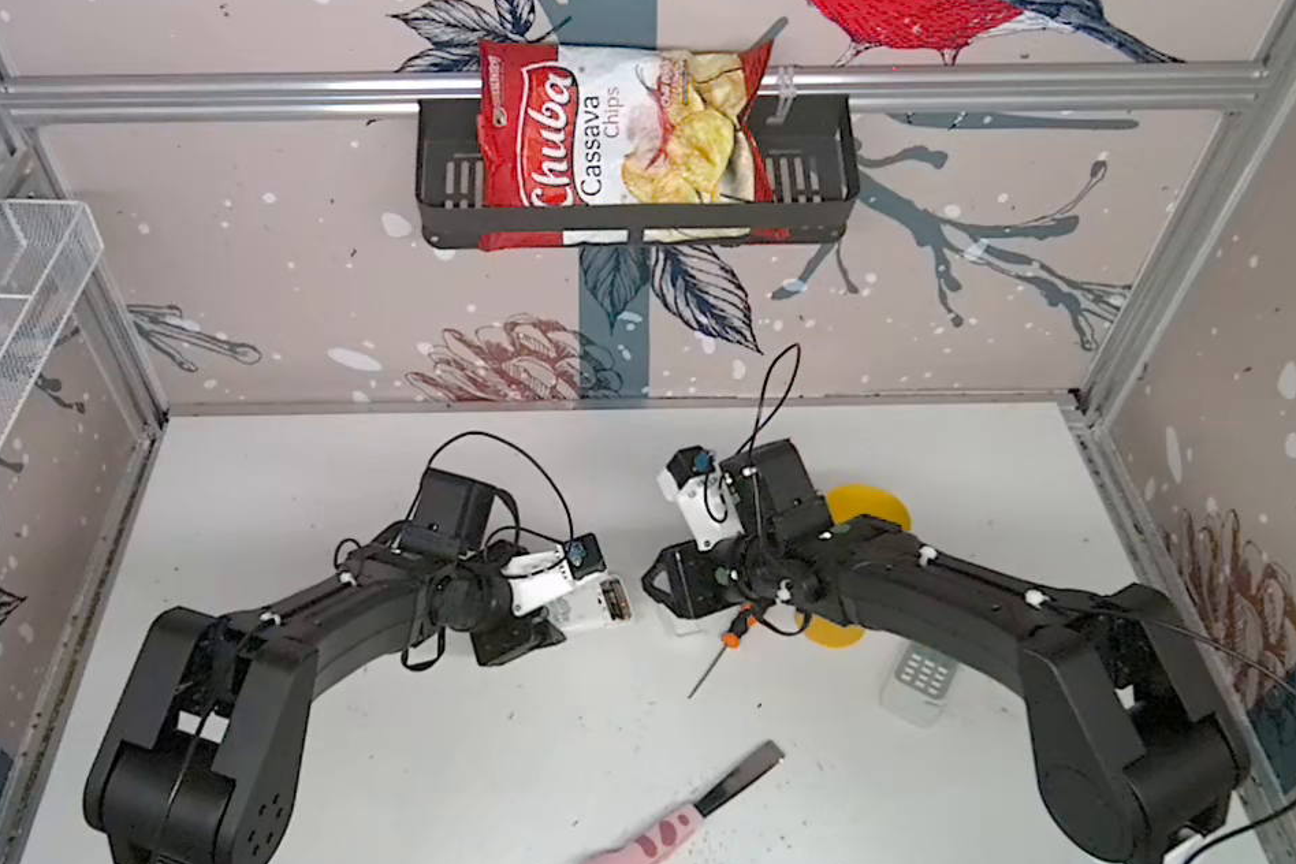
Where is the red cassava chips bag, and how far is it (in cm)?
(577, 142), 88.8 cm
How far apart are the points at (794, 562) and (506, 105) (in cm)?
47.8
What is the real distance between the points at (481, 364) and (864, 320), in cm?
47.0
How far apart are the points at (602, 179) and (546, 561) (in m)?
0.346
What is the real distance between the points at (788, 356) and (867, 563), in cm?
18.5
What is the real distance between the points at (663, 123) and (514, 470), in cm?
34.8
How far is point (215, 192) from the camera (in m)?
1.058
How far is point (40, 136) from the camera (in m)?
0.990
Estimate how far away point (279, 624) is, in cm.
57.3
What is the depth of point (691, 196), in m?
0.897
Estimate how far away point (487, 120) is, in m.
0.897
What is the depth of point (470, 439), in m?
0.803
